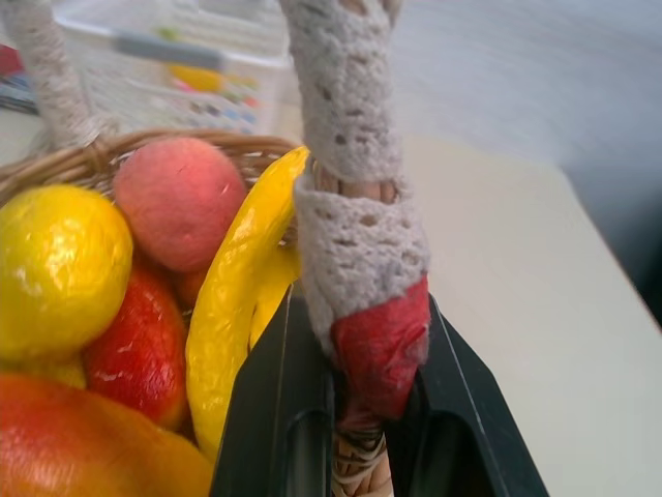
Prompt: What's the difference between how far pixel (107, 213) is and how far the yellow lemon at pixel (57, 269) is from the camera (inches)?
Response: 1.0 inches

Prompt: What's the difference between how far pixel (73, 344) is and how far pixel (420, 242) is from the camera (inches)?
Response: 3.7 inches

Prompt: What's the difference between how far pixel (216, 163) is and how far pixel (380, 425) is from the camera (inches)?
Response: 4.8 inches

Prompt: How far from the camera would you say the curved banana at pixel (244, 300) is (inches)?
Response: 6.5 inches

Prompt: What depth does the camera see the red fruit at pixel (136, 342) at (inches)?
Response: 6.7 inches

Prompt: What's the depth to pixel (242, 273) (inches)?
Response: 6.4 inches

